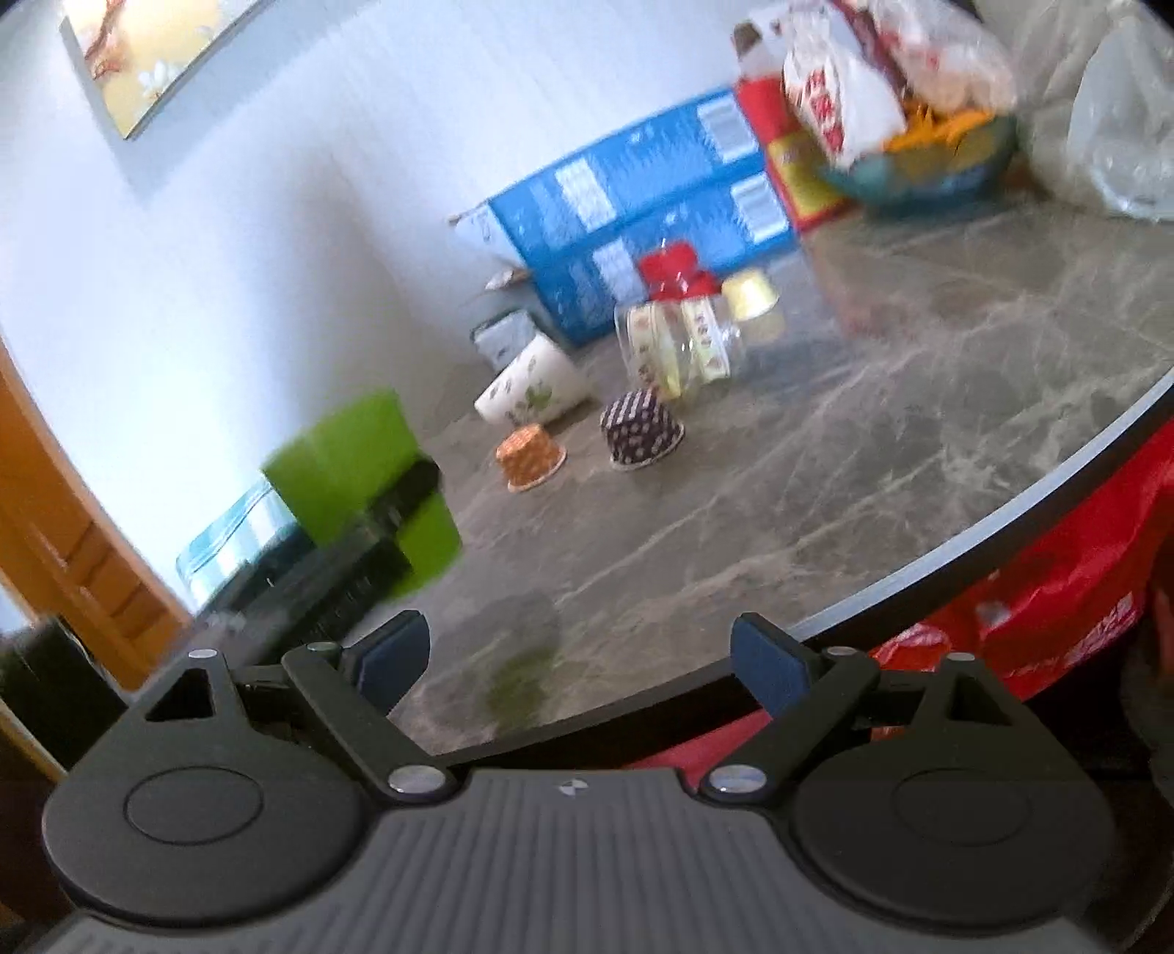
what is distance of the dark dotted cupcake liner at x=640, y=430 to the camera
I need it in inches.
Roughly 12 inches from the viewpoint.

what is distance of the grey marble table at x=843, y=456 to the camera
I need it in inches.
Roughly 9 inches from the viewpoint.

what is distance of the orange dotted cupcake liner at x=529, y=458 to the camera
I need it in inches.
Roughly 14 inches from the viewpoint.

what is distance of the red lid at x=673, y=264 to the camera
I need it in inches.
Roughly 19 inches from the viewpoint.

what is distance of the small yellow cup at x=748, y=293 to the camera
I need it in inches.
Roughly 16 inches from the viewpoint.

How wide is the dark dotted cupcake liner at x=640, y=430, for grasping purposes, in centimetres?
I'd put it at 4 centimetres.

